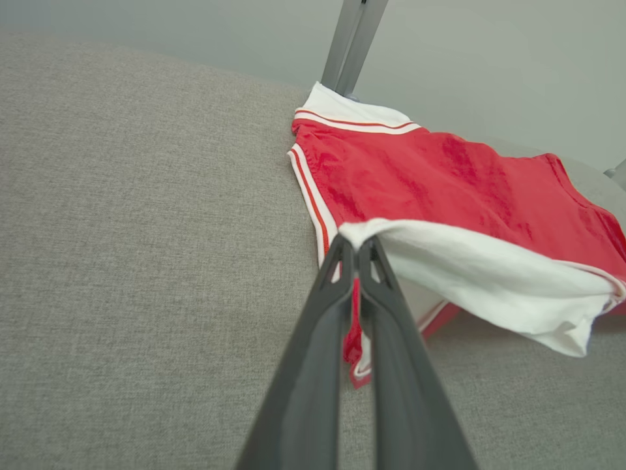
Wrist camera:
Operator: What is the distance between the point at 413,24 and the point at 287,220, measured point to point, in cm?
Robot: Approximately 57.8 centimetres.
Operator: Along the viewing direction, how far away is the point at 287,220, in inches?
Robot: The depth is 9.6 inches.
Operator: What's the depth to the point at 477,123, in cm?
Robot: I'd estimate 78.2 centimetres.
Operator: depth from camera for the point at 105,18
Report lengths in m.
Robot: Around 0.569 metres.
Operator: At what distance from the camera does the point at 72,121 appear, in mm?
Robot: It's roughly 254 millimetres from the lens.
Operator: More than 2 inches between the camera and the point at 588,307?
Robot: yes
